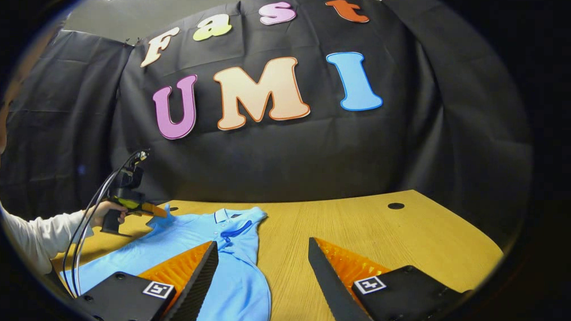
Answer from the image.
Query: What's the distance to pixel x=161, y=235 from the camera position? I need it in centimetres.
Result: 38.2 centimetres
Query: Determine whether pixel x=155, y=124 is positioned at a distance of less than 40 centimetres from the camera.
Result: No
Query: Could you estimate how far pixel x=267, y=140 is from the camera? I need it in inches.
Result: 26.0 inches
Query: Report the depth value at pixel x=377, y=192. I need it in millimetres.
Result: 629 millimetres
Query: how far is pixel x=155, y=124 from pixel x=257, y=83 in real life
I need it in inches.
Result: 21.2 inches
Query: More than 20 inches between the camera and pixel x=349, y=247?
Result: No
